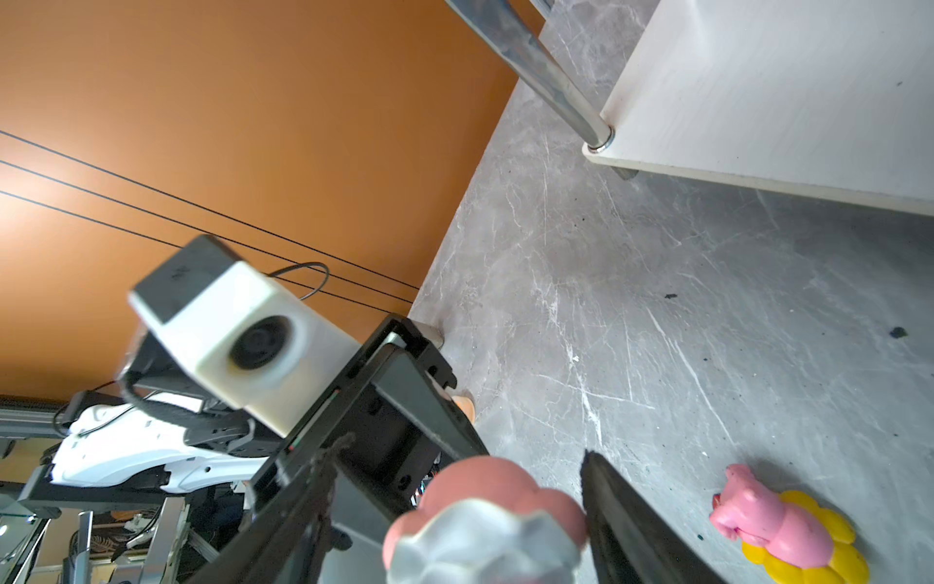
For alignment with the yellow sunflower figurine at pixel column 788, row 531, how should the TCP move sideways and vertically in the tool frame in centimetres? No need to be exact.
20 centimeters right, then 13 centimeters down
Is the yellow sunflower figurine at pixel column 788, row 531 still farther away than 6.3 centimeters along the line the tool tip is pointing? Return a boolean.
False
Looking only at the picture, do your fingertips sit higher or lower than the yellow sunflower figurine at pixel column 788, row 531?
Higher
